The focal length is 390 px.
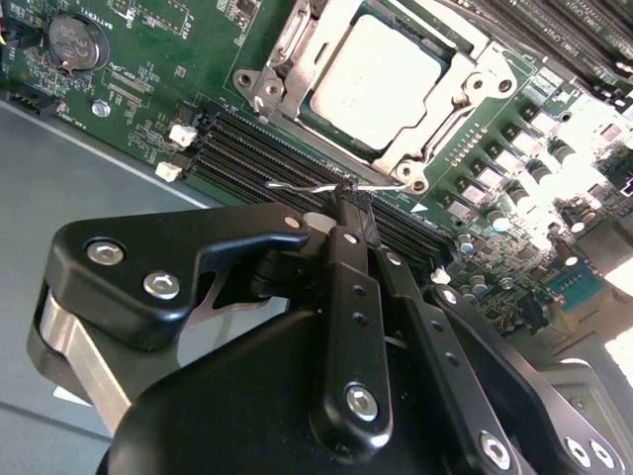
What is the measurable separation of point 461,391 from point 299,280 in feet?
0.17

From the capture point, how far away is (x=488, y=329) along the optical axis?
110mm

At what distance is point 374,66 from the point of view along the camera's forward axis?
0.500 feet

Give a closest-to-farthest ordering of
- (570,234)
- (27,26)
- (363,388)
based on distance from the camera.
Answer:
(363,388) < (27,26) < (570,234)

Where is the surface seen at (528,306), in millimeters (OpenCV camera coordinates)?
(122, 41, 223)

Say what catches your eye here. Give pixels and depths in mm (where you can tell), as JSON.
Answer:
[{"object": "thin wire locking lever", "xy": [298, 189]}, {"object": "closed cpu cover", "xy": [295, 61], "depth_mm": 155}]

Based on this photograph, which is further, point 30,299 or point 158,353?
point 30,299

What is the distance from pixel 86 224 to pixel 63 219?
91 millimetres

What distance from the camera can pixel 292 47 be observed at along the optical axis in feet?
0.50

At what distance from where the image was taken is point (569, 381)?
0.604 feet

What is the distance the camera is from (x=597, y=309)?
0.20 meters

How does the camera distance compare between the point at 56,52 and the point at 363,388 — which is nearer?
the point at 363,388

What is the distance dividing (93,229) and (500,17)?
0.15 meters

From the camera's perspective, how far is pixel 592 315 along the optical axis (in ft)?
0.67

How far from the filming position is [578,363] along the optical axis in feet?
0.64

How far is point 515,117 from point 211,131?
134 millimetres

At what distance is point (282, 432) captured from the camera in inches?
2.38

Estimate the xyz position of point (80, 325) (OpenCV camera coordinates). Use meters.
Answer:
(-0.042, 0.016, 0.069)
